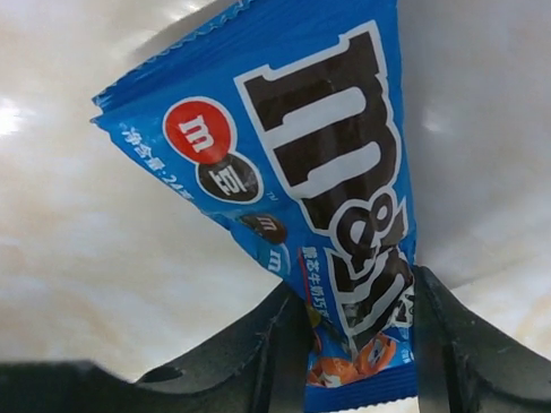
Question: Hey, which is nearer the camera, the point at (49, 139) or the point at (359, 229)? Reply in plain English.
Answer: The point at (359, 229) is in front.

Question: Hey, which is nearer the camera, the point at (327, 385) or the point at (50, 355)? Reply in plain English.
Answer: The point at (327, 385) is in front.

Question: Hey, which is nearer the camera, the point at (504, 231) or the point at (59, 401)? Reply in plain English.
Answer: The point at (59, 401) is in front.

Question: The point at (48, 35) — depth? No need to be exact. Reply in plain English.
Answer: Somewhere near 11 cm.

